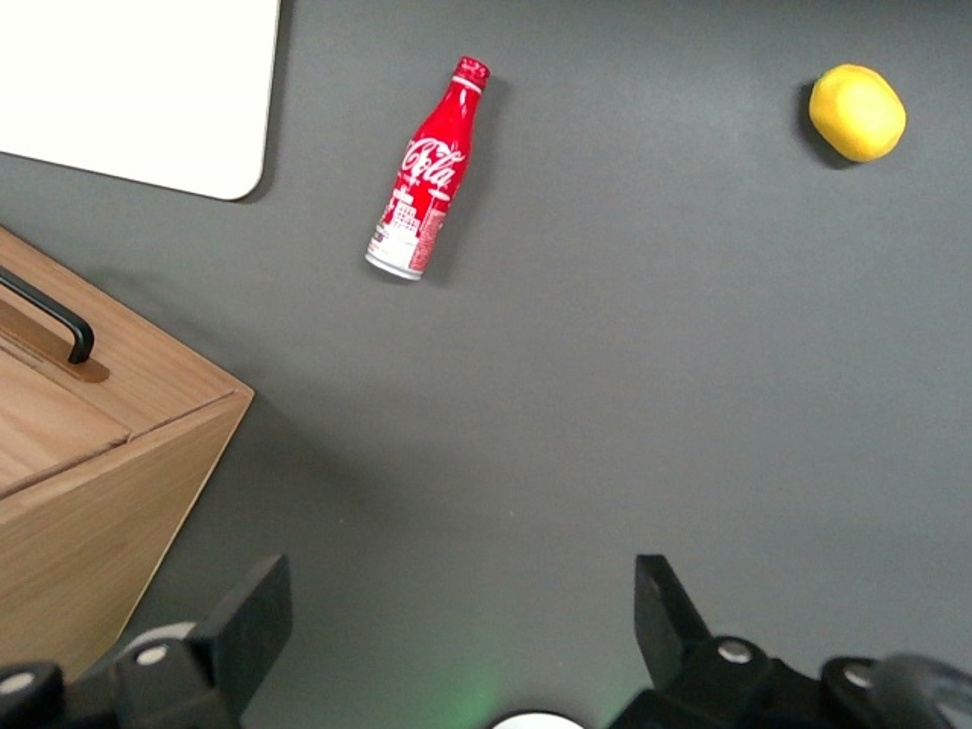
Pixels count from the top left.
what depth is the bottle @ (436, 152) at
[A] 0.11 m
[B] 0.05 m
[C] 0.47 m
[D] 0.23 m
C
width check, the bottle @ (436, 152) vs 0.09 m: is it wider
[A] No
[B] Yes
A
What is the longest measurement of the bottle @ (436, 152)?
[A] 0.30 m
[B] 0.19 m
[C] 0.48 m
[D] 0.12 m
B
